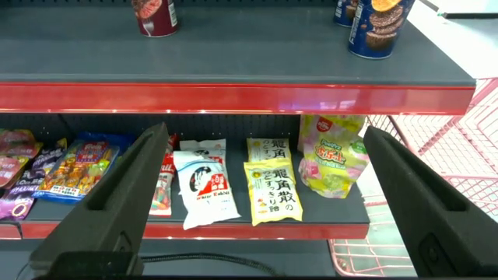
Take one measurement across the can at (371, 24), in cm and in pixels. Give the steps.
Physical size ≈ 6.2 cm
Opposite edges: (354, 19), (400, 32)
Apparent size = sqrt((400 - 354)^2 + (32 - 19)^2) = 48 px
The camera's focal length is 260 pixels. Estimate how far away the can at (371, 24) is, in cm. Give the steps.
Depth = focal length * physical size / apparent size = 260 * 6.2 / 48 = 33.6 cm
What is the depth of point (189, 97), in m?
0.32
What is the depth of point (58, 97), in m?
0.32
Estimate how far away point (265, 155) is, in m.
0.72
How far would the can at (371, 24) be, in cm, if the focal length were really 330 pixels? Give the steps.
Depth = focal length * physical size / apparent size = 330 * 6.2 / 48 = 42.6 cm
